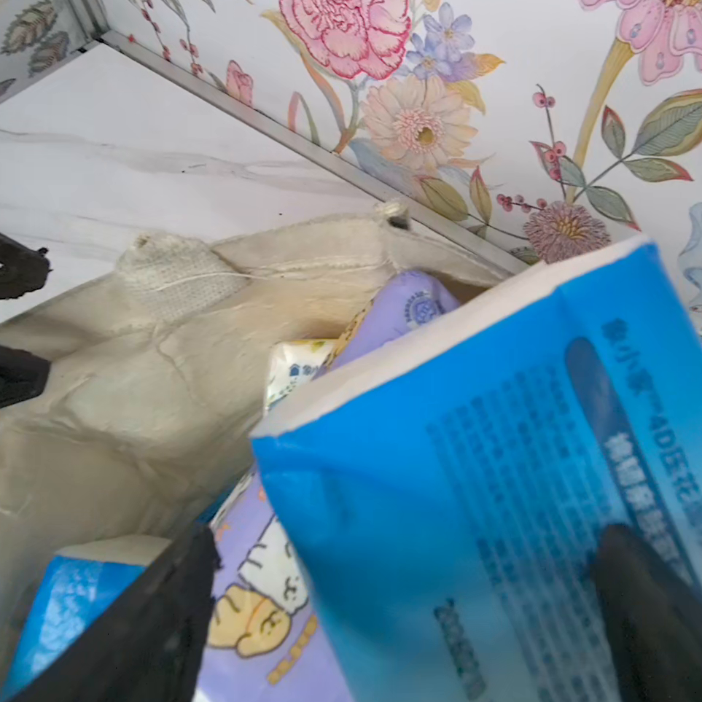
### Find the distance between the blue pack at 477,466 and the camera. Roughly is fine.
About 9 cm

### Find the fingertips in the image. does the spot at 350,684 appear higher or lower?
Lower

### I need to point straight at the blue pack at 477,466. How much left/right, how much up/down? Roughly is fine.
1 cm to the right and 2 cm up

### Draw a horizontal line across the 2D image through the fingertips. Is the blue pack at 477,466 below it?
No

